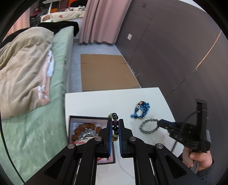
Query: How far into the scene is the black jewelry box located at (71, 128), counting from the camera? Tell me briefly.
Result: 19.2cm, roughly.
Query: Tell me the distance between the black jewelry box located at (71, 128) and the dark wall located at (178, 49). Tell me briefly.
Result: approx 88.3cm
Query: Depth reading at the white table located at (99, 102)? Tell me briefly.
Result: 29.8cm.
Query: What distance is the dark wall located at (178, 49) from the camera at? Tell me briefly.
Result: Estimated at 51.5cm.
